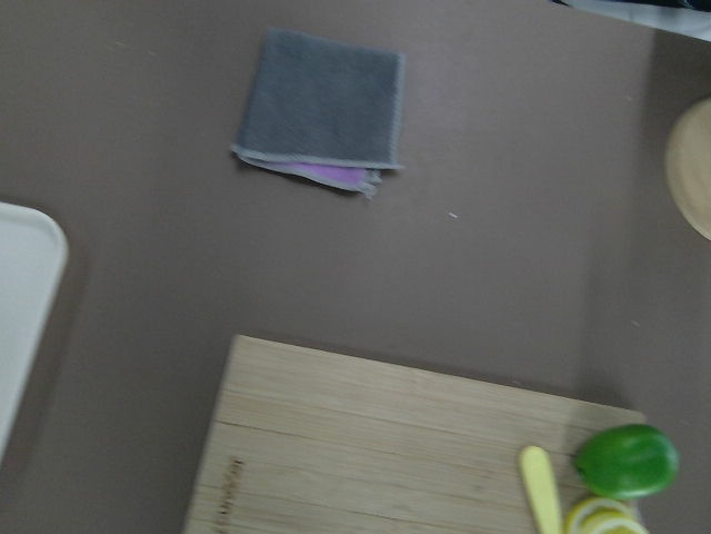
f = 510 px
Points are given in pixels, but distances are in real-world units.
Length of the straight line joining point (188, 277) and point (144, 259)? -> ~1.4 in
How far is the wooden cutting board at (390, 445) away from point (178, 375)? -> They're about 6.7 in apart.
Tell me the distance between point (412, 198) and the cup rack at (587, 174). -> I can't find the cup rack in this picture.
